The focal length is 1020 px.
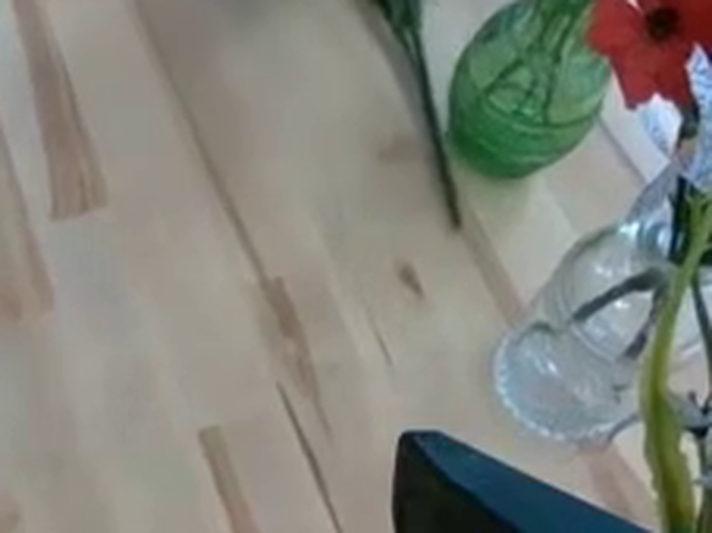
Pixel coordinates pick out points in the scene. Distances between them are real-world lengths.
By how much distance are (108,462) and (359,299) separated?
0.487ft

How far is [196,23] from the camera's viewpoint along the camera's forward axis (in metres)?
0.585

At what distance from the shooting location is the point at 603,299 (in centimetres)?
43.7

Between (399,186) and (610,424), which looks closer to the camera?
(610,424)

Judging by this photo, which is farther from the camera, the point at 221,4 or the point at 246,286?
the point at 221,4

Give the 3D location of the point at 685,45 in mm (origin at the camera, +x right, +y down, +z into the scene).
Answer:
(84, -58, 298)

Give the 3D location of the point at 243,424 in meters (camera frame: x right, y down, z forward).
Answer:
(-0.053, 0.073, 0.472)

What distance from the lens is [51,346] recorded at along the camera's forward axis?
1.545 feet

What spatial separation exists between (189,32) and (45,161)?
119mm

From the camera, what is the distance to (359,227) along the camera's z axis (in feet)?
1.763

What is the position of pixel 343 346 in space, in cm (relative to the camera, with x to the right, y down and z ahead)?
(-0.8, 3.8, 50.2)

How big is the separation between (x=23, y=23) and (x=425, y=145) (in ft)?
0.770

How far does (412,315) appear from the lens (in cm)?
51.8

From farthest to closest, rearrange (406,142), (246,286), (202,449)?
(406,142) > (246,286) > (202,449)

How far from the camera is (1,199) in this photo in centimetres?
50.5

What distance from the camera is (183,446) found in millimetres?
461

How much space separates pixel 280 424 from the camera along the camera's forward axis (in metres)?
0.476

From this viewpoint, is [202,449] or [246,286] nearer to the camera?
[202,449]

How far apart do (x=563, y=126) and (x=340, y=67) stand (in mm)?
132

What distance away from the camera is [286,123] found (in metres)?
0.562

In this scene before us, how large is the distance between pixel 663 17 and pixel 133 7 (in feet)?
1.184

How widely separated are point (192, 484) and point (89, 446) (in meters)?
0.050

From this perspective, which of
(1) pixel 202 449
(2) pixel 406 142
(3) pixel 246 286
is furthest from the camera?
(2) pixel 406 142
